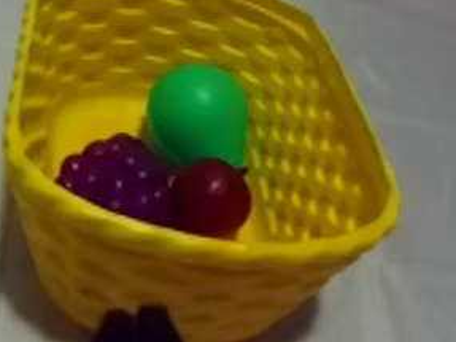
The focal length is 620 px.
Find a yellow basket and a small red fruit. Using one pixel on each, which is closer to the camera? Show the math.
Yellow basket: at (132, 16), depth ~ 39.2 cm
Small red fruit: at (210, 190), depth ~ 34.2 cm
Comparison: 34.2 < 39.2
Closer: small red fruit
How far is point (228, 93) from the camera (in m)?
0.377
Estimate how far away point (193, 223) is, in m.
0.341
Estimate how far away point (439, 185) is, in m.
0.464
